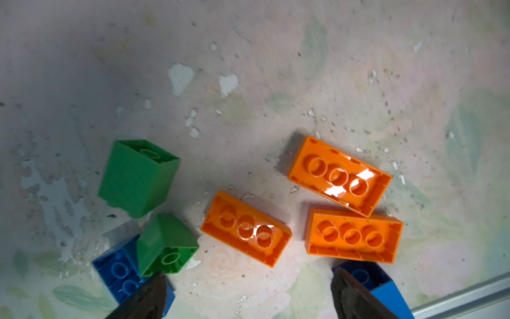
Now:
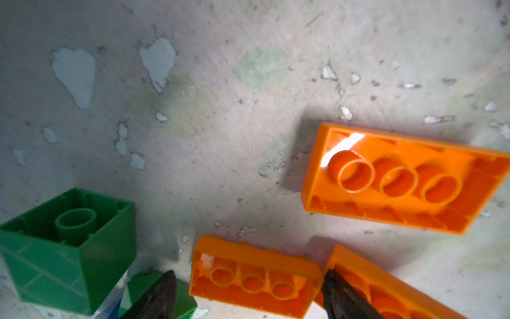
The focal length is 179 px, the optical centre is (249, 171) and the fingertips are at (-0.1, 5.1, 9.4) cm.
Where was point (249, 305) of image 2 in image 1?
[238, 247]
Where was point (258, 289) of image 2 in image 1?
[247, 236]
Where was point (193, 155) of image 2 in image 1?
[229, 138]
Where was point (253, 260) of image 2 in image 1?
[250, 212]
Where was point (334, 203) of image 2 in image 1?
[304, 183]
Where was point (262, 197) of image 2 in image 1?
[263, 174]
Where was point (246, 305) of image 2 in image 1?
[237, 247]
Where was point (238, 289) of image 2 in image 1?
[233, 236]
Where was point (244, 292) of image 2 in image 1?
[237, 238]
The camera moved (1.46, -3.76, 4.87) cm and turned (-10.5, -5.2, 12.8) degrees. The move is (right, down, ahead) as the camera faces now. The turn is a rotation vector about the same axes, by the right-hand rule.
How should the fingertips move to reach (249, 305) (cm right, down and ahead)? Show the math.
Same point in image 1: (238, 247)
Lens distortion: small
Corrected for the turn = (238, 247) rotated by (10.5, 5.2, -12.8) degrees = (267, 210)
Parallax in y = 210 − 305 = -95 px
Pixels from centre = 210 − 171 = 39 px
Depth = (focal length × move down − pixels from centre × move ahead) / parallax = (179 × (-3.76) − 39 × 4.87) / (-95) = (-673.04 − 189.93) / (-95) = -862.97 / (-95) = 9.1 cm
Right of the camera ≈ 0.0 cm
Down from the camera ≈ 6.3 cm
From the fingertips = (right, down, depth) − fingertips = (0.0, 6.3, 9.1) − (-0.1, 5.1, 9.4) = (0.1, 1.2, -0.3) cm
Between the fingers? yes
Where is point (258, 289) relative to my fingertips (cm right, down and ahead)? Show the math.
Same point in image 1: (247, 236)
Lens distortion: small
Corrected for the turn = (247, 236) rotated by (10.5, 5.2, -12.8) degrees = (273, 198)
Parallax in y = 198 − 289 = -91 px
Pixels from centre = 198 − 171 = 27 px
Depth = (focal length × move down − pixels from centre × move ahead) / parallax = (179 × (-3.76) − 27 × 4.87) / (-91) = (-673.04 − 131.49) / (-91) = -804.53 / (-91) = 8.8 cm
Right of the camera ≈ 0.5 cm
Down from the camera ≈ 5.4 cm
From the fingertips = (right, down, depth) − fingertips = (0.5, 5.4, 8.8) − (-0.1, 5.1, 9.4) = (0.6, 0.3, -0.6) cm
Between the fingers? yes
